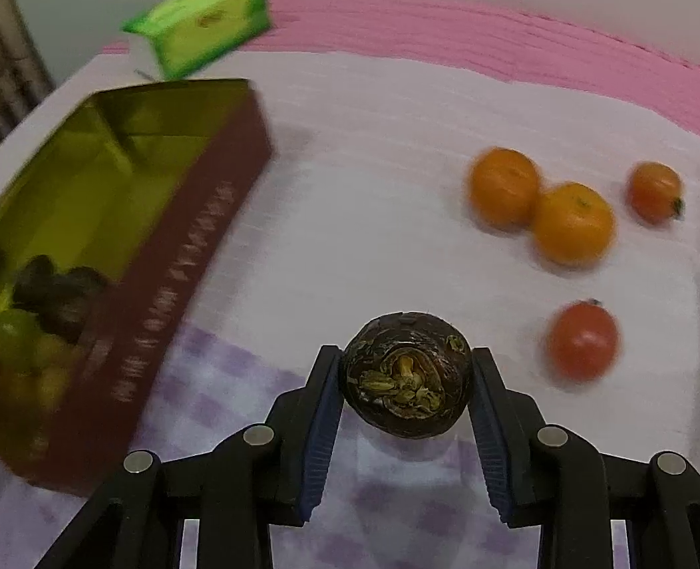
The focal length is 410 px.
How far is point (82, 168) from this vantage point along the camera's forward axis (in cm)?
26.9

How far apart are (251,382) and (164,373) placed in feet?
0.151

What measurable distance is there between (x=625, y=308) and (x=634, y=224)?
0.178 ft

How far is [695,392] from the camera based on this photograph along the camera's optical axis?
12.6 centimetres

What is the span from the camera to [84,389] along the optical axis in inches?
5.08

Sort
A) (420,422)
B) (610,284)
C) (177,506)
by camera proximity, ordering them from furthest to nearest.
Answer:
(610,284) → (420,422) → (177,506)

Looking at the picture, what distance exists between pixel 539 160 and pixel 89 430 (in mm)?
262

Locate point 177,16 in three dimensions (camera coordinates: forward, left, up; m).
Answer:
(0.287, 0.165, 0.232)

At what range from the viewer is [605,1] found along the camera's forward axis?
0.259 metres

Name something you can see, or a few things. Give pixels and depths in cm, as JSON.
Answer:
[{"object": "tray", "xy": [187, 227], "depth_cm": 17.9}]

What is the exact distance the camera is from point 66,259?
0.225 metres

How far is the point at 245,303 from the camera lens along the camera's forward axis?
18.9 centimetres

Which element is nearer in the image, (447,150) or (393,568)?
(393,568)

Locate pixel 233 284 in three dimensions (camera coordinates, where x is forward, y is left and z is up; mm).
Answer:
(195, 57, -1)

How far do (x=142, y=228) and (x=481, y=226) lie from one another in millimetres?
195

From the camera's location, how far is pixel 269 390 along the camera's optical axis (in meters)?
0.163

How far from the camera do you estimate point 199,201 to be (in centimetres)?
18.3

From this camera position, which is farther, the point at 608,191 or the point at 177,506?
the point at 608,191
